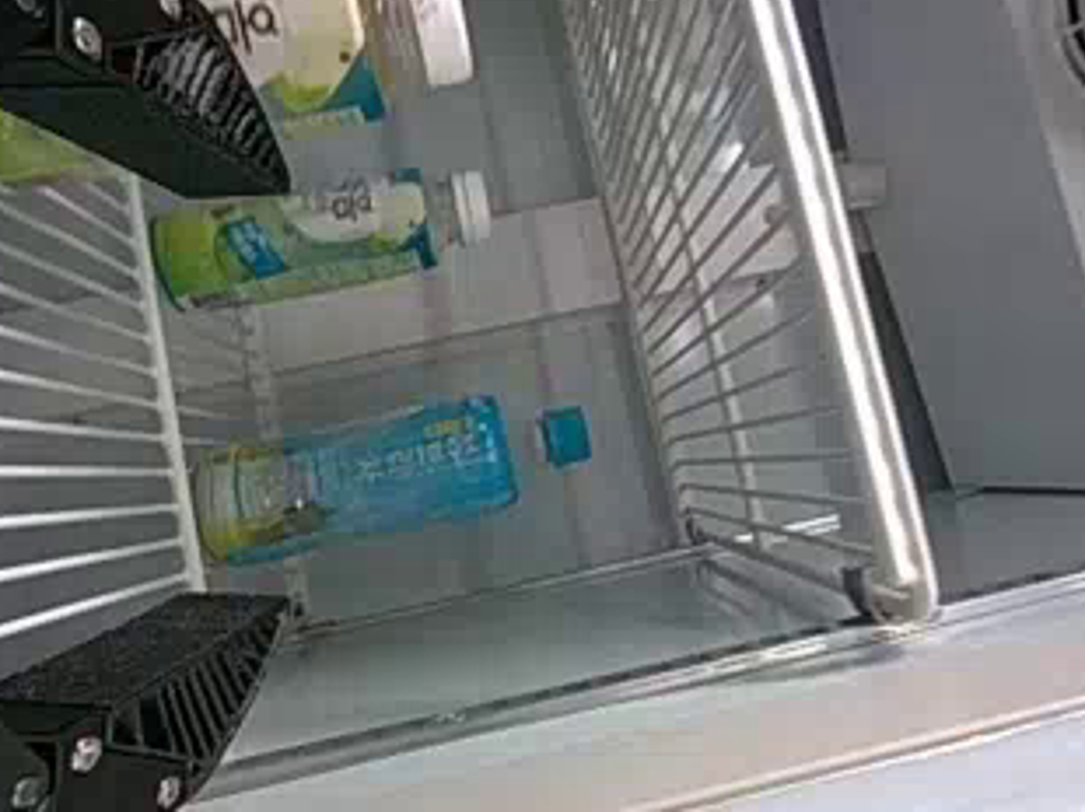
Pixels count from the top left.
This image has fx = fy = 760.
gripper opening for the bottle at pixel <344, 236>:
0.051 m
